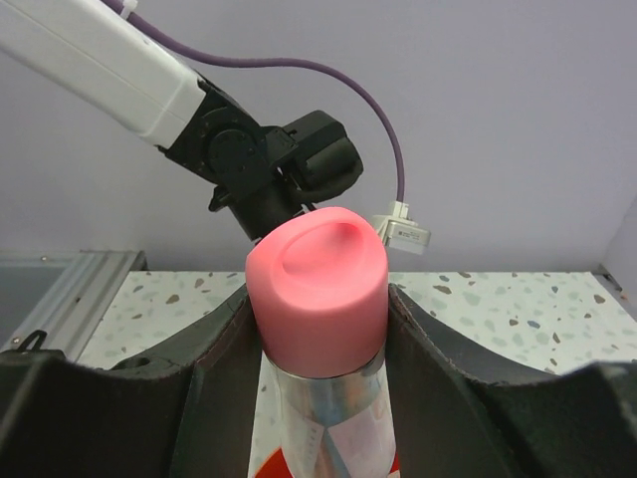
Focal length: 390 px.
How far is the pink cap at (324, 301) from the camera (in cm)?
11.3
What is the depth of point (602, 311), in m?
0.530
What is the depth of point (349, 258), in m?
0.108
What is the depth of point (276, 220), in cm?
33.1
